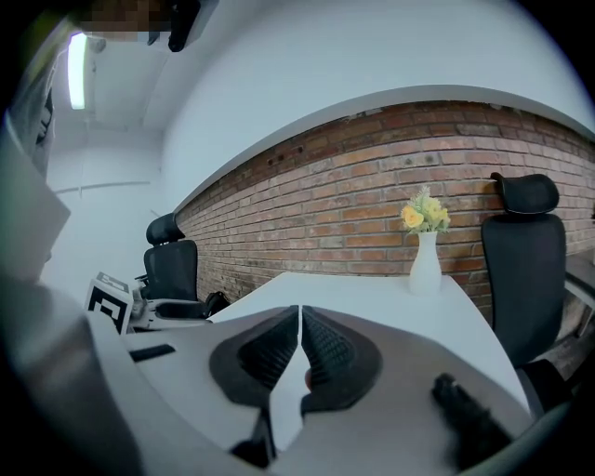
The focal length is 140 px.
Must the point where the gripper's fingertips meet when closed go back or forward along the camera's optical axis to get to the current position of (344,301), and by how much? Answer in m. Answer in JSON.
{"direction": "forward", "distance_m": 0.336}

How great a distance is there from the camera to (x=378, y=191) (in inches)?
19.83

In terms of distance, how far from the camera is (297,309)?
103 mm

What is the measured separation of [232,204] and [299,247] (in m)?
0.623

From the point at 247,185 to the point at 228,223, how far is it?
36.8 centimetres

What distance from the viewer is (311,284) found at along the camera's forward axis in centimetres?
60.7

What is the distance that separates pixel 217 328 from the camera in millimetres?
66

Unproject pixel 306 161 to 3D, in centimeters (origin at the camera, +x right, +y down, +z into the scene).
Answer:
(3.3, -36.9, 63.3)

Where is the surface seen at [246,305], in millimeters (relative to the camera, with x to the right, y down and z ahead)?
(-204, 265, 499)

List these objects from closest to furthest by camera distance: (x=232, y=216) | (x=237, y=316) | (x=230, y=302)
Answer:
(x=237, y=316), (x=232, y=216), (x=230, y=302)

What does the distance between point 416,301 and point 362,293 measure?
185 mm

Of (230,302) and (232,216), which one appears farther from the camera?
(230,302)

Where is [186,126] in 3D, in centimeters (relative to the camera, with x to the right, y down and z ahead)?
(-121.4, -118.9, 103.2)

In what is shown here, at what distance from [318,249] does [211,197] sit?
1073 mm

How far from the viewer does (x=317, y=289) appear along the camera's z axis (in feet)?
1.827

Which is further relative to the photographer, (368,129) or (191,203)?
(191,203)

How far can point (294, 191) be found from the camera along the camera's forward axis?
0.696 m

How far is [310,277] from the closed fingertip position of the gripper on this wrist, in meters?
0.601

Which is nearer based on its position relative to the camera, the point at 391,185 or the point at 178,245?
the point at 391,185

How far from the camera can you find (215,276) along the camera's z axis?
1.352m

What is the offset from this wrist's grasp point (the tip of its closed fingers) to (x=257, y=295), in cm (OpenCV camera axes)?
(-17.7, 19.8, 46.7)

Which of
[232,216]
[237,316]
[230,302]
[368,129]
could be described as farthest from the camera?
[230,302]

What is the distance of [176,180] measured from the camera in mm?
1273

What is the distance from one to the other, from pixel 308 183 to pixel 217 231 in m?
0.949

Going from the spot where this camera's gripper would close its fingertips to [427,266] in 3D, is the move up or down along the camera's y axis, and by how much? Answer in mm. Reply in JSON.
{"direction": "down", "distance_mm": 35}

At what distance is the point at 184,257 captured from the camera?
2.304ft

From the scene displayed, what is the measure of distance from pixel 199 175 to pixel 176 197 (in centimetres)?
77.4
